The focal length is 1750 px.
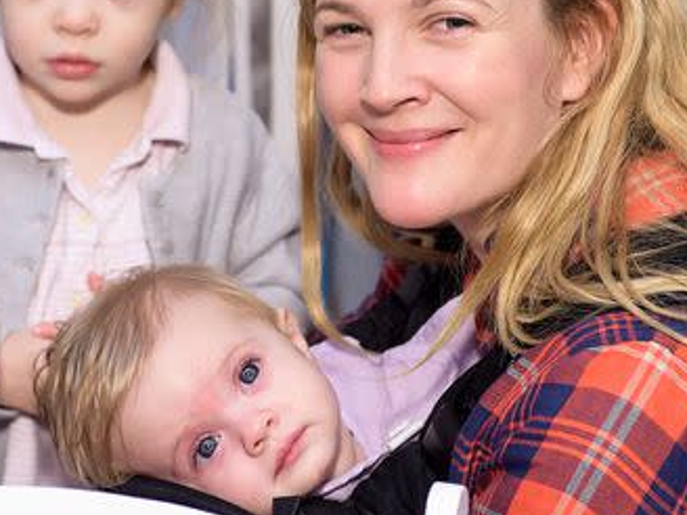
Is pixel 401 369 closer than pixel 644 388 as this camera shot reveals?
No

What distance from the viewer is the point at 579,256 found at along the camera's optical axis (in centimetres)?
133

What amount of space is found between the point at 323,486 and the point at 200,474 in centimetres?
11

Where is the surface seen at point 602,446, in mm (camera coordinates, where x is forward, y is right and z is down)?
(1169, 172, 126)

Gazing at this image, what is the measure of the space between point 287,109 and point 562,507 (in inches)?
47.1

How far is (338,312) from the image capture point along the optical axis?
2.30m

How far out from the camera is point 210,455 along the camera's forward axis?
5.08 ft

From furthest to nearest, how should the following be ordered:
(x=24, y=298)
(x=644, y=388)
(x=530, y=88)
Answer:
(x=24, y=298), (x=530, y=88), (x=644, y=388)

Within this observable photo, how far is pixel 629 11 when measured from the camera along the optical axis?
1380 mm

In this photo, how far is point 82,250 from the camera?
6.25 feet

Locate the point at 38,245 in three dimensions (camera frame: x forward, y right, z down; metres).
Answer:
(1.87, -0.33, -0.01)

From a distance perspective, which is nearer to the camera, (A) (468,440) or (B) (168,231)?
(A) (468,440)

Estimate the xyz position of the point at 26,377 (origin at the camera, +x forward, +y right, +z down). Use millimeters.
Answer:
(1725, -311, 118)

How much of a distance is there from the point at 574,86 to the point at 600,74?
2cm

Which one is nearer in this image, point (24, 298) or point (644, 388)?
point (644, 388)

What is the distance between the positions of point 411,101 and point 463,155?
61 mm

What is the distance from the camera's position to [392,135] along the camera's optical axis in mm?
1414

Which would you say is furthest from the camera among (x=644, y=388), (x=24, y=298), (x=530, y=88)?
(x=24, y=298)

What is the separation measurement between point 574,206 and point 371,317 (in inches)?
19.5

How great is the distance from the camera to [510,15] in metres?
1.36

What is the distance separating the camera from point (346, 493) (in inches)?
59.0

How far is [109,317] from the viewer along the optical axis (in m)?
1.59

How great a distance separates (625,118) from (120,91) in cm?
74
